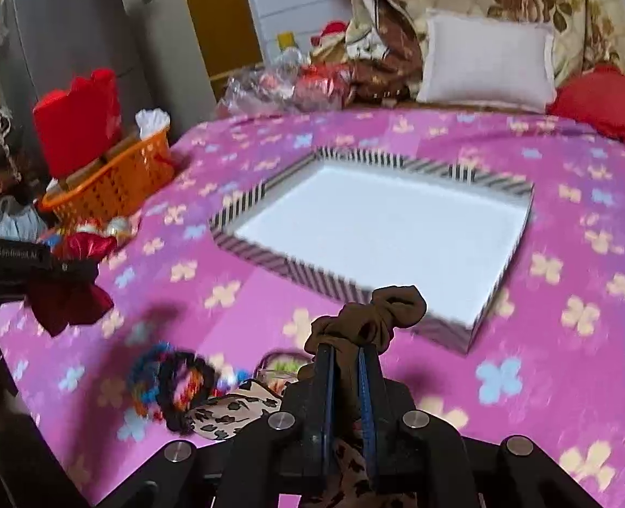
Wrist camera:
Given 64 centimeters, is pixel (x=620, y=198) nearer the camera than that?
Yes.
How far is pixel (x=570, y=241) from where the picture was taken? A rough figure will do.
Roughly 28 centimeters.
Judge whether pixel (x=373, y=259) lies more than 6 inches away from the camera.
Yes.
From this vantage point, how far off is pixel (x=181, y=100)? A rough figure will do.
Roughly 157 centimeters.
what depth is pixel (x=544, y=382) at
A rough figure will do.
Roughly 18 centimeters.
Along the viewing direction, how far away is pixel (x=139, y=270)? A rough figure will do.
Roughly 43 centimeters.
